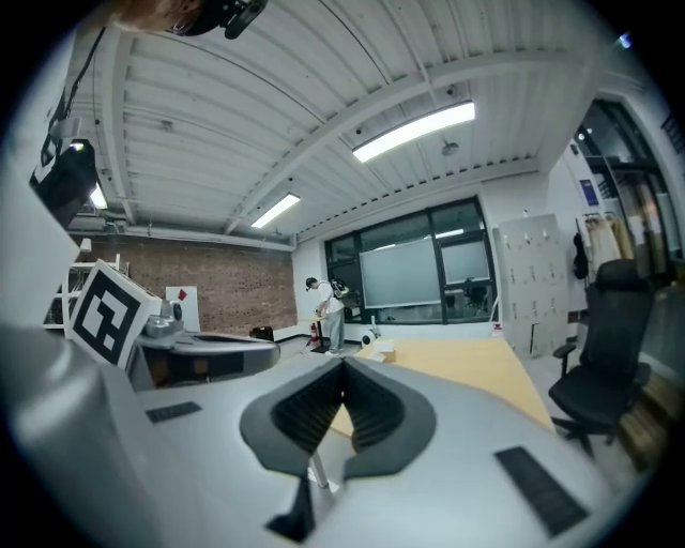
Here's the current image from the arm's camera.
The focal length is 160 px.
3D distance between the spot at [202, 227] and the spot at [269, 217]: 6.1 feet
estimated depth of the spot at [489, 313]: 7.1 feet
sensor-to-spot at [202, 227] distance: 8.9 feet
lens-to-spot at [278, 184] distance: 6.8 feet
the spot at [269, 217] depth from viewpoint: 7.6 feet
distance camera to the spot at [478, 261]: 7.4 feet
